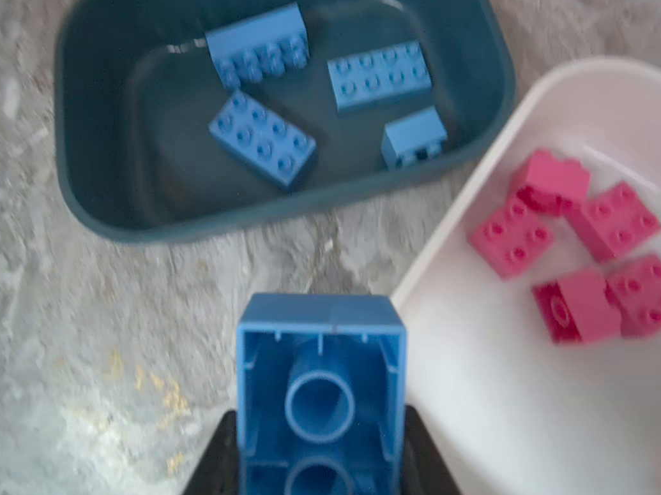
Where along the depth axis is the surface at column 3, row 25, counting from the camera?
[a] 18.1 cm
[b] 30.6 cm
b

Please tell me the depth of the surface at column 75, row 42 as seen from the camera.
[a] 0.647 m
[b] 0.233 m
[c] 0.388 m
b

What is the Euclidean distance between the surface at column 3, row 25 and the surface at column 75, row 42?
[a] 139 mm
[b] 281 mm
a

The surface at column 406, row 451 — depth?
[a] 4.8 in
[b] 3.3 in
b

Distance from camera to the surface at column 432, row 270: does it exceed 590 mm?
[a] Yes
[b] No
b

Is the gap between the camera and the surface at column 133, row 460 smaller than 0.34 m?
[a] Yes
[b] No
a

